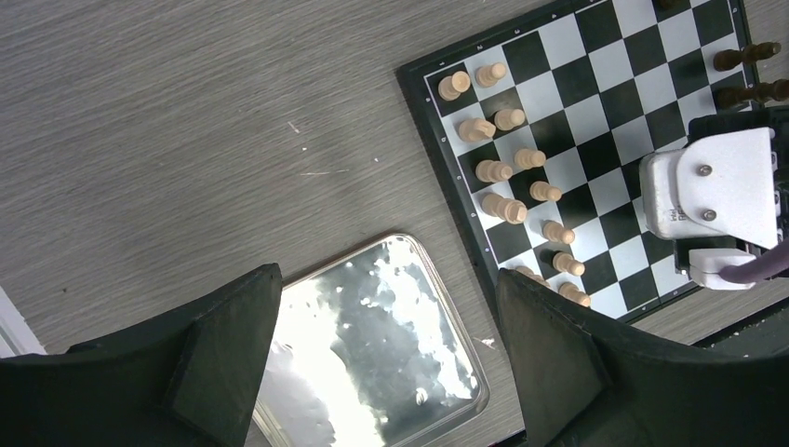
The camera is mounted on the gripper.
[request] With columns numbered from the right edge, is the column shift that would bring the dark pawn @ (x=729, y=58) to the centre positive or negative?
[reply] positive
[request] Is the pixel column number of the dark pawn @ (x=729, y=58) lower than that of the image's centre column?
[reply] no
